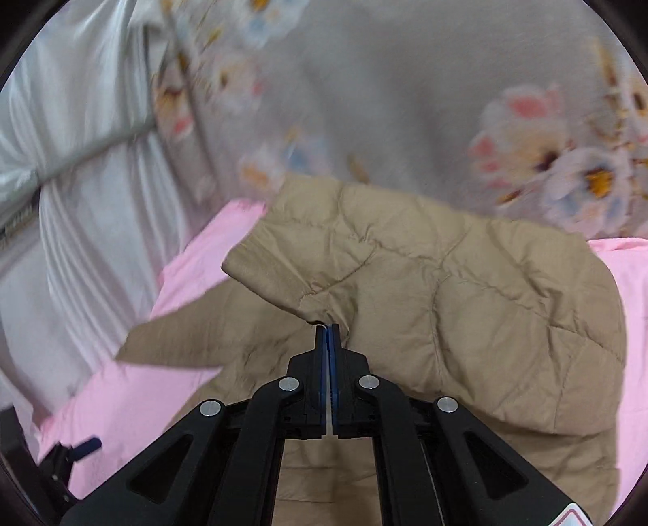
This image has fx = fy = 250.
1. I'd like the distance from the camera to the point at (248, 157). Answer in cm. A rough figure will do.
52 cm.
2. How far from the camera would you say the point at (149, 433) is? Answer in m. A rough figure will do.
0.26 m.
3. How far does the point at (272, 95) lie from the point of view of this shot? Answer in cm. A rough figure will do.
37 cm.
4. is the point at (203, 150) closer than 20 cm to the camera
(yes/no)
No.
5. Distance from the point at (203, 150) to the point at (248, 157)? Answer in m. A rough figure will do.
0.15 m.
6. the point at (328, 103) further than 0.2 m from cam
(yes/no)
Yes.
